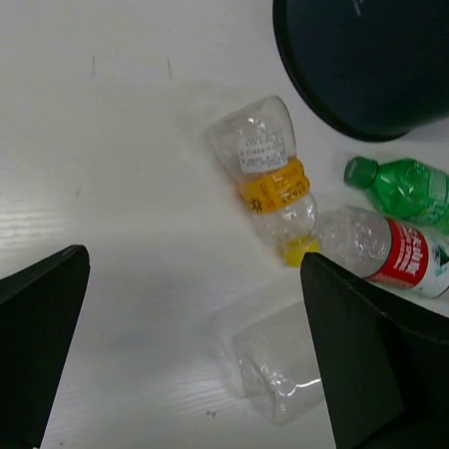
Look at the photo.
Could you work out how far sideways the hand needs to shift to line up with the red-labelled bottle at pixel column 408, row 259, in cm?
Answer: Around 18.3 cm right.
how far in front of the tool tip is the yellow-labelled bottle at pixel column 273, row 184, along the approach
Give it in cm.
Answer: 13.2 cm in the pointing direction.
fingertips to the red-labelled bottle at pixel column 408, row 259, forward component along the gripper's pointing direction only, in cm?
Answer: I'd say 10.8 cm.
